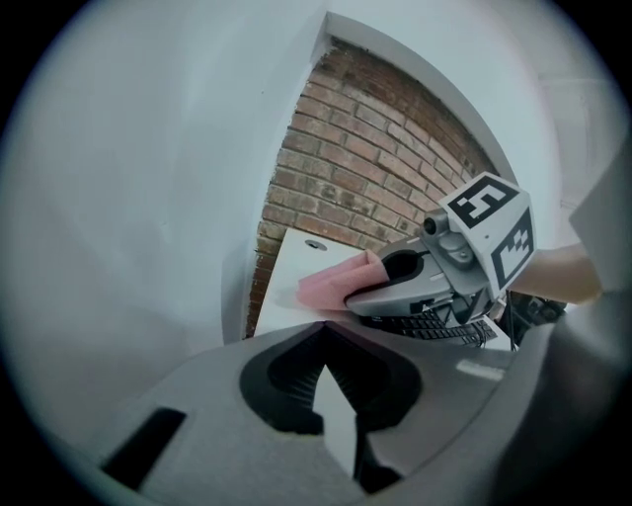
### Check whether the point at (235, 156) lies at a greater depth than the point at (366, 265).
Yep

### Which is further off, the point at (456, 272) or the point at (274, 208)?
The point at (274, 208)

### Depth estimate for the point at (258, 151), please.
Approximately 29.6 cm

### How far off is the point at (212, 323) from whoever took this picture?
Approximately 35.4 cm

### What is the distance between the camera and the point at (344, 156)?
Approximately 42.2 cm

